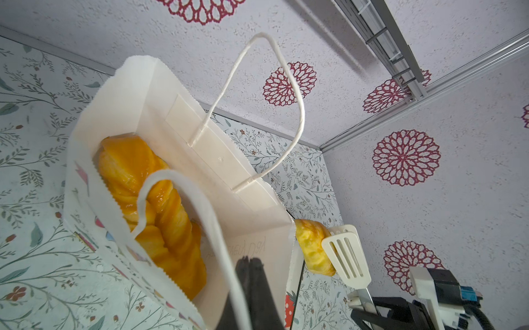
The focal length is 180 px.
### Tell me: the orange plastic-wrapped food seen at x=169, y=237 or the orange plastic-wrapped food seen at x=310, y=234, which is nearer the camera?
orange plastic-wrapped food seen at x=169, y=237

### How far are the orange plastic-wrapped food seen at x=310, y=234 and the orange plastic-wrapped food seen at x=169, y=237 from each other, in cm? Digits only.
21.3

